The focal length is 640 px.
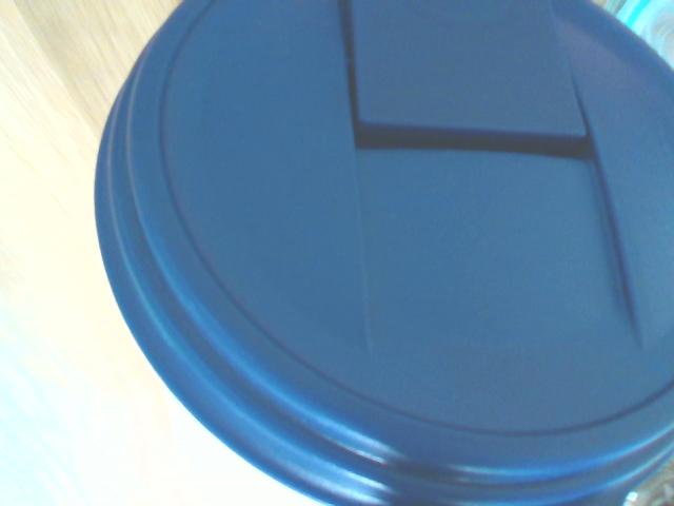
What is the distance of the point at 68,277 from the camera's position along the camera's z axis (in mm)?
334

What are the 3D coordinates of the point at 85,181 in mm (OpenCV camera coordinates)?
(-124, -32, 314)

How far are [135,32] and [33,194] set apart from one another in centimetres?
9.2

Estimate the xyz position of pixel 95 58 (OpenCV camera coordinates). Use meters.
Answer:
(-0.110, -0.085, 0.292)

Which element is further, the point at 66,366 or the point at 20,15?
the point at 66,366

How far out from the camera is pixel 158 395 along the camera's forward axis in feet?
1.28

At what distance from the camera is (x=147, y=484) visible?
419mm

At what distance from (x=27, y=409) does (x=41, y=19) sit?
0.696 ft

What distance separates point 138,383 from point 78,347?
4.3 centimetres

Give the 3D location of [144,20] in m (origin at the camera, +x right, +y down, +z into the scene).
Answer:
(-0.087, -0.102, 0.291)

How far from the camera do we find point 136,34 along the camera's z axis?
0.29m

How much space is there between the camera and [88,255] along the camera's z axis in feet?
1.09

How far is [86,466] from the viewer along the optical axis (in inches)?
15.55

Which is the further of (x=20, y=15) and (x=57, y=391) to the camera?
(x=57, y=391)

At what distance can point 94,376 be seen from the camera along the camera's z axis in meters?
0.37

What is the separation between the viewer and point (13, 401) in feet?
1.17

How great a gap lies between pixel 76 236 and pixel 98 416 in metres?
0.12

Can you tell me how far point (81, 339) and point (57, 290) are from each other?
1.34 inches

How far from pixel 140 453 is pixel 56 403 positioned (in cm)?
6.7

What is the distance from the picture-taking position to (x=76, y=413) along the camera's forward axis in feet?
1.23
